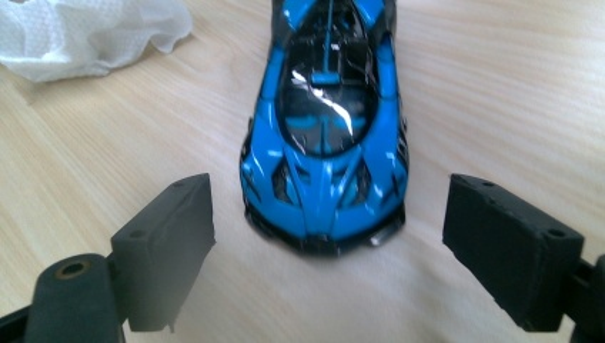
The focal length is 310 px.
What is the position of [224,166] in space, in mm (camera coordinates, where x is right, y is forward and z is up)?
(-38, 154, 3)

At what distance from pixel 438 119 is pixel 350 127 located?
54 millimetres

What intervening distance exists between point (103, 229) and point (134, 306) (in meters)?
0.097

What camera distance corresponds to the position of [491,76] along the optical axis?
16.1 cm

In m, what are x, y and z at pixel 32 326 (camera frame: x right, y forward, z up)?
(-0.041, 0.047, -0.024)

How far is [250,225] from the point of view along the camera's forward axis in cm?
13.7

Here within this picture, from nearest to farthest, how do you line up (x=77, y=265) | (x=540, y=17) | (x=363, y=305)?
1. (x=77, y=265)
2. (x=363, y=305)
3. (x=540, y=17)

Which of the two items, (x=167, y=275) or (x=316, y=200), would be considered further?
(x=316, y=200)

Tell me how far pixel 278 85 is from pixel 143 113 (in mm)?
90

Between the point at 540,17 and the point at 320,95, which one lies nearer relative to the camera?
the point at 320,95

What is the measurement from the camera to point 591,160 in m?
0.132

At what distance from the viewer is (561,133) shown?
0.140 metres

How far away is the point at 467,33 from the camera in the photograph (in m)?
0.179

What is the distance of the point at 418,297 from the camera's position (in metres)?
0.114

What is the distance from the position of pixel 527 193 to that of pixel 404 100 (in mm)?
69

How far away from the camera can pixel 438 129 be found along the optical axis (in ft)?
0.488

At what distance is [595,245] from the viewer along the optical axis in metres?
0.116

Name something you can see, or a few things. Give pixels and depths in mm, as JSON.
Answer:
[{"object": "wipe", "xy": [86, 36], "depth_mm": 184}]
